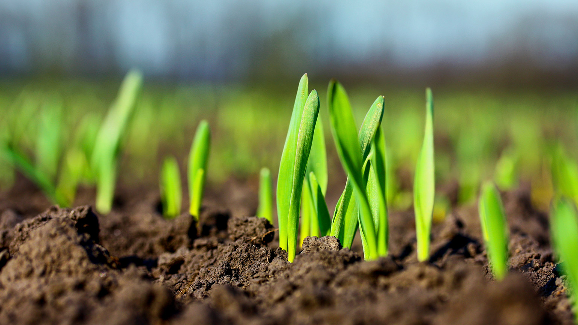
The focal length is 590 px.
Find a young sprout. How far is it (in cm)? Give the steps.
Location: (296, 164)
Opposite edges: (289, 260), (306, 76)
Apparent size = √((306 - 289)² + (260 - 76)²) = 185 px
Actual size ≈ 7.2 cm
Distance = focal length × actual size / apparent size = 590 × 7.2 / 185 = 23.0 cm
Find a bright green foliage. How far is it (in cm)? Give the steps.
Location: (353, 162)
Opposite edges: (336, 81), (367, 258)
Apparent size = √((367 - 336)² + (258 - 81)²) = 180 px
Actual size ≈ 6.4 cm
Distance = focal length × actual size / apparent size = 590 × 6.4 / 180 = 21.0 cm
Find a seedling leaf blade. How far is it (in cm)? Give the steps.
Location: (425, 185)
Opposite edges: (422, 260), (429, 90)
Apparent size = √((429 - 422)² + (260 - 90)²) = 170 px
Actual size ≈ 6.7 cm
Distance = focal length × actual size / apparent size = 590 × 6.7 / 170 = 23.3 cm
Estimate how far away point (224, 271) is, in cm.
23.5
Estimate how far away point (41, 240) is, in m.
0.213
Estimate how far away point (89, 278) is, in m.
0.206
